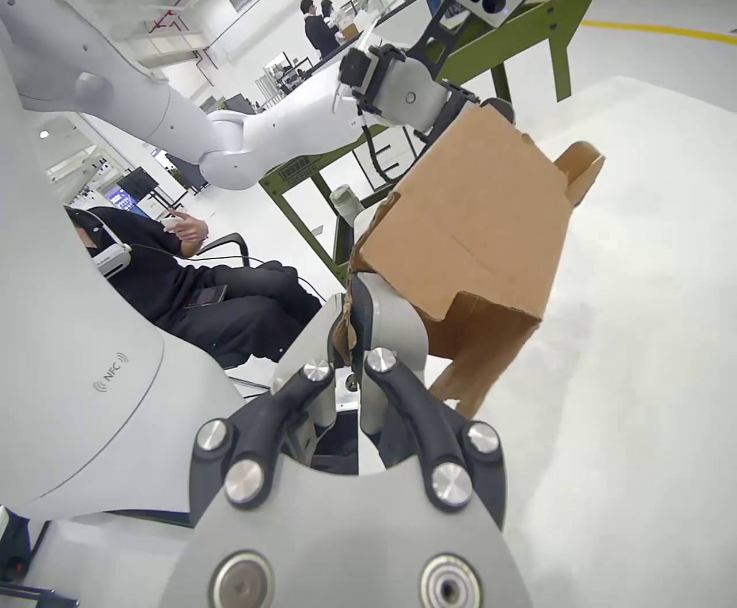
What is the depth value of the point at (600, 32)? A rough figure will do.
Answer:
201 cm
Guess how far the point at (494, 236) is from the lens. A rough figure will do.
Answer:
12 cm
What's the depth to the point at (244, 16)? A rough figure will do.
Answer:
492 cm
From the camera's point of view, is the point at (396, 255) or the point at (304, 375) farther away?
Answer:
the point at (396, 255)
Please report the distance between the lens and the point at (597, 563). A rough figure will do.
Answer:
16 cm
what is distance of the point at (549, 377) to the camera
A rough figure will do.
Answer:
25 cm
